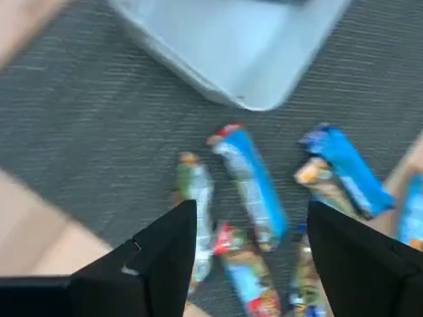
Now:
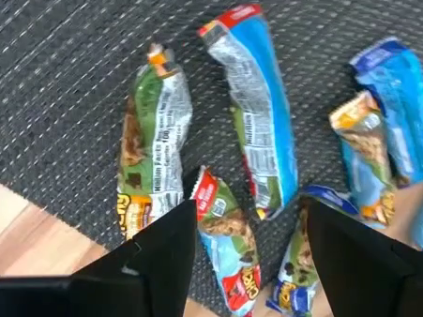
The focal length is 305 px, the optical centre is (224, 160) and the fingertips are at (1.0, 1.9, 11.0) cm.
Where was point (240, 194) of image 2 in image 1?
[250, 236]
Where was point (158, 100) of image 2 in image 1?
[191, 181]
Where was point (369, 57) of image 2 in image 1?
[313, 137]
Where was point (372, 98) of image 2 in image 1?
[321, 160]
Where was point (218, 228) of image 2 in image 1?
[238, 258]
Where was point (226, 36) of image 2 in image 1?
[223, 142]
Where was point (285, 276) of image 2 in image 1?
[296, 299]
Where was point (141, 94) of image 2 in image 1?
[180, 179]
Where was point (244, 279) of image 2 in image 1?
[265, 303]
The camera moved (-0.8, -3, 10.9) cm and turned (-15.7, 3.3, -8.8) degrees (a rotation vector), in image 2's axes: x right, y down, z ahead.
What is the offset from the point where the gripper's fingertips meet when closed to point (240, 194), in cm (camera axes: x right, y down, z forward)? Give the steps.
Same point in image 1: (250, 236)
Lens distortion: small
With the camera's turn undone = (250, 236) rotated by (15.7, -3.3, 8.8) degrees = (227, 153)
Shift in y = 153 − 194 = -41 px
Pixels from centre = 153 − 160 = -7 px
Depth = (focal length × move down − pixels from centre × move ahead) ÷ shift = (305 × (-3) − (-7) × 10.9) ÷ (-41) = (-915 − (-76.3)) ÷ (-41) = -838.7 ÷ (-41) = 20.5 cm
Right of the camera = (x − centre x) × depth ÷ focal length = (240 − 224) × 20.5 ÷ 305 = 1.1 cm
Down from the camera = (y − centre y) × depth ÷ focal length = (194 − 160) × 20.5 ÷ 305 = 2.3 cm
Offset = (right, down, depth) − fingertips = (1.1, 2.3, 20.5) − (1.0, 1.9, 11.0) = (0.1, 0.4, 9.5) cm
Is that point where the fingertips would close? no
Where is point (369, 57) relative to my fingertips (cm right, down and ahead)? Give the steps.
Same point in image 1: (313, 137)
Lens distortion: small
With the camera's turn undone = (313, 137) rotated by (15.7, -3.3, 8.8) degrees = (308, 64)
Shift in x = 308 − 369 = -61 px
Pixels from centre = 308 − 224 = 84 px
Depth = (focal length × move right − pixels from centre × move ahead) ÷ shift = (305 × (-0.8) − 84 × 10.9) ÷ (-61) = (-244 − 915.6) ÷ (-61) = -1159.6 ÷ (-61) = 19.0 cm
Right of the camera = (x − centre x) × depth ÷ focal length = (369 − 224) × 19.0 ÷ 305 = 9.0 cm
Down from the camera = (y − centre y) × depth ÷ focal length = (57 − 160) × 19.0 ÷ 305 = -6.4 cm
Offset = (right, down, depth) − fingertips = (9.0, -6.4, 19.0) − (1.0, 1.9, 11.0) = (8.0, -8.3, 8.0) cm
Is that point where the fingertips would close? no
